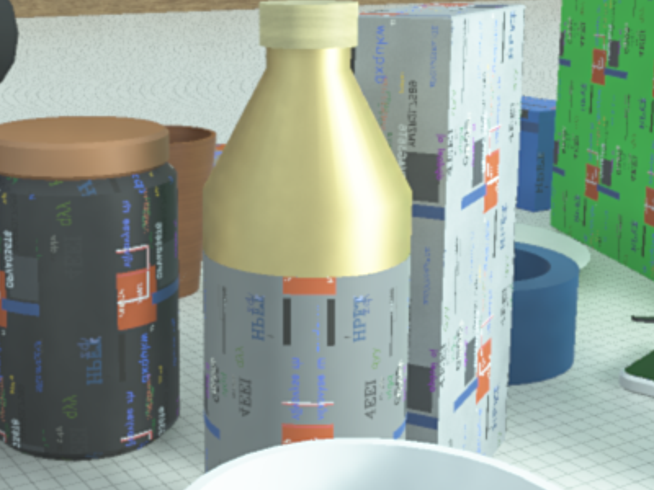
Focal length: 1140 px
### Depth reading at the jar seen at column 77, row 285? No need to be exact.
45 centimeters

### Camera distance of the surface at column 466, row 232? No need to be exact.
42 centimeters

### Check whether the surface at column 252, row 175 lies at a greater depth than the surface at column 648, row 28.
no

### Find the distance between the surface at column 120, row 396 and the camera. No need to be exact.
46 centimeters

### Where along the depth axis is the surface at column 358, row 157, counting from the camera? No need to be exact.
34 centimeters

